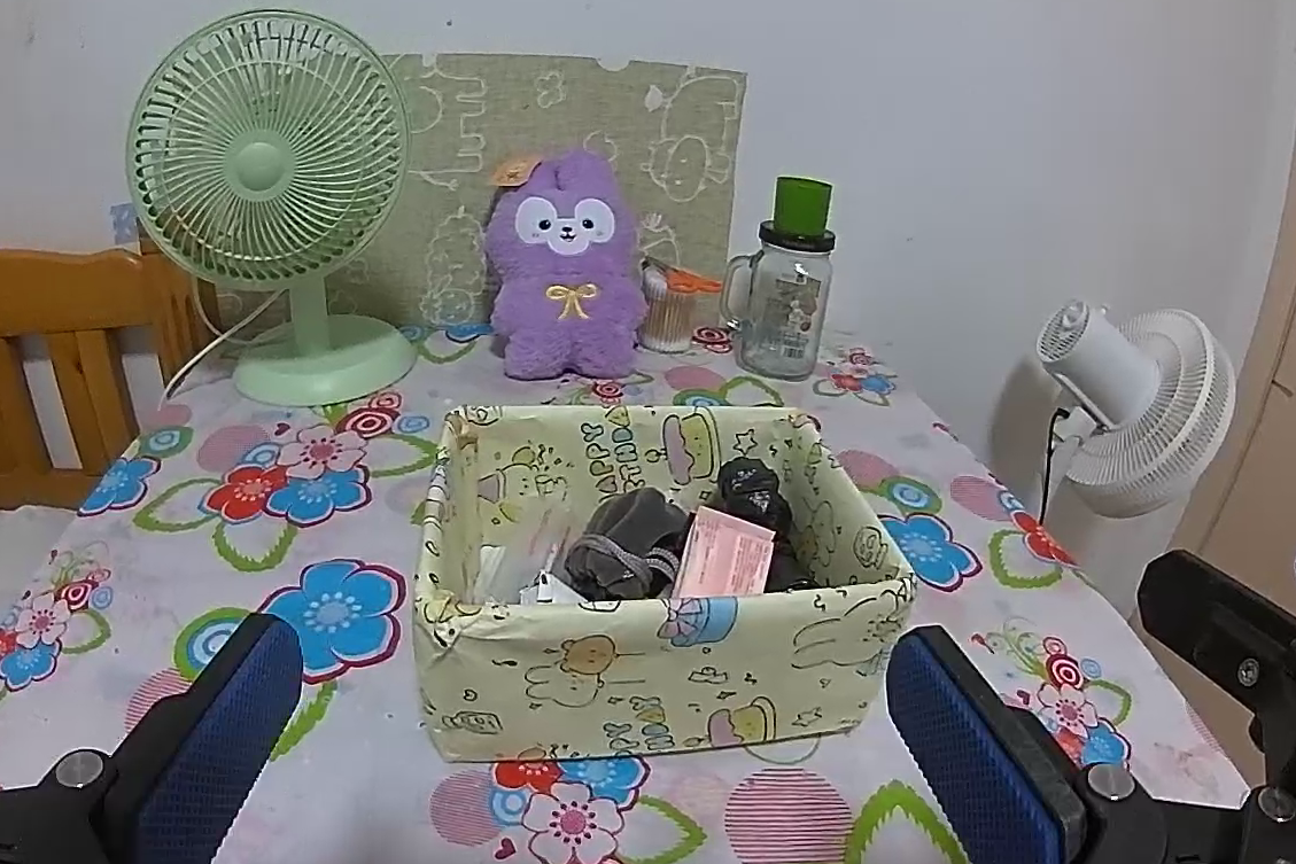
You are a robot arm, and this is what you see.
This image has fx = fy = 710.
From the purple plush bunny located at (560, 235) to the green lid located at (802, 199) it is 221 millimetres.
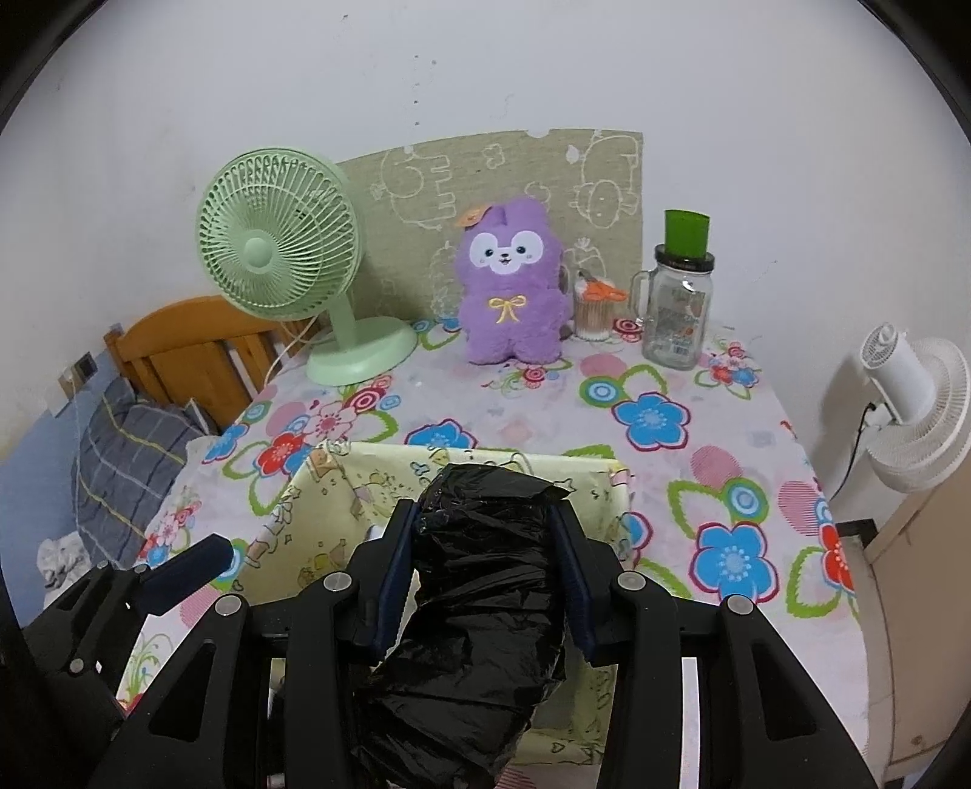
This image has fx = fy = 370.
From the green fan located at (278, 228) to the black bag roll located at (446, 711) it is 404 millimetres.
